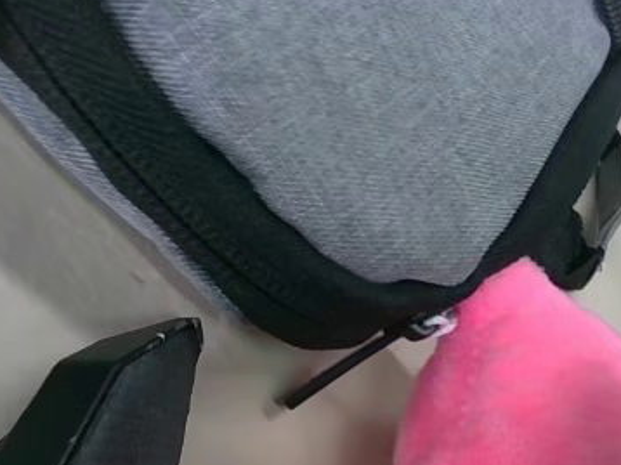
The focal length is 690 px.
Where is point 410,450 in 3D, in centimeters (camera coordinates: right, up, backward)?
(1.7, -3.7, -11.3)

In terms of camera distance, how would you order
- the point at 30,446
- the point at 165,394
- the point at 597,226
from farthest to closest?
the point at 597,226 > the point at 165,394 > the point at 30,446

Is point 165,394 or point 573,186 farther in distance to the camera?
point 573,186

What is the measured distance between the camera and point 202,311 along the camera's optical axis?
119 millimetres

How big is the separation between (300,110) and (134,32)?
0.93 inches

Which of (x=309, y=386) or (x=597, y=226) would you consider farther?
(x=597, y=226)

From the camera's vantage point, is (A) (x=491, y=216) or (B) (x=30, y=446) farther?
(A) (x=491, y=216)

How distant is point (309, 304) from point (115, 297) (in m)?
0.03

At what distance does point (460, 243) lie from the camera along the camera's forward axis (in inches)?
4.52

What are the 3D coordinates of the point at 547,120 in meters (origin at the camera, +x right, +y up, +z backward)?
(0.045, 0.021, -0.129)

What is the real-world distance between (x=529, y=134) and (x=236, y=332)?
0.07 metres

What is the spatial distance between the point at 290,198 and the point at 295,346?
0.03 meters

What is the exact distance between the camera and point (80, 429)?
0.07 meters

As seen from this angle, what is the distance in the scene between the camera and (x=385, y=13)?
10.7 centimetres

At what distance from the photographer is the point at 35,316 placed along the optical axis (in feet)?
0.33

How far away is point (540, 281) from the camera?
13.2cm

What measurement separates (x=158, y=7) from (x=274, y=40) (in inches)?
0.61

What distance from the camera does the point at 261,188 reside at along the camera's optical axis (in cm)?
9.8

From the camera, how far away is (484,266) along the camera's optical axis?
0.12 m

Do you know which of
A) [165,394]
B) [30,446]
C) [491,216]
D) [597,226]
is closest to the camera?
[30,446]

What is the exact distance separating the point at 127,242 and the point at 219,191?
27mm

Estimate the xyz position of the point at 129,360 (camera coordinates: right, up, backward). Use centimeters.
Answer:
(-2.1, -1.5, -8.0)

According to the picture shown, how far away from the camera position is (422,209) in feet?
0.36
